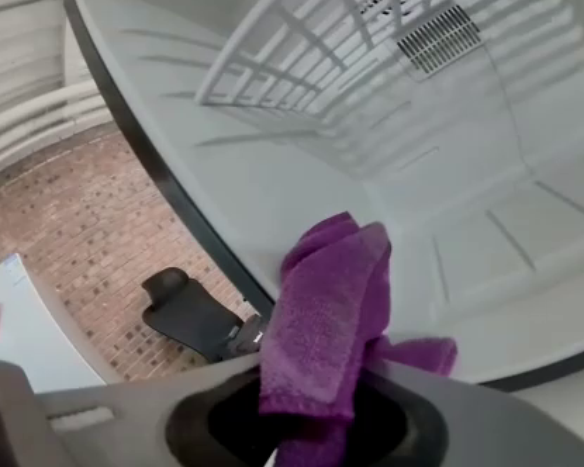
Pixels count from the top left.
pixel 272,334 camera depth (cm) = 8.6
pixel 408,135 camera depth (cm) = 20.9
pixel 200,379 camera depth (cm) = 7.1
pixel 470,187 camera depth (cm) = 19.4
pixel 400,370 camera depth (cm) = 7.2
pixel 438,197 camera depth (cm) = 21.8
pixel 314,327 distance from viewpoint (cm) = 8.5
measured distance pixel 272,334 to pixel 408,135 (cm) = 24.1
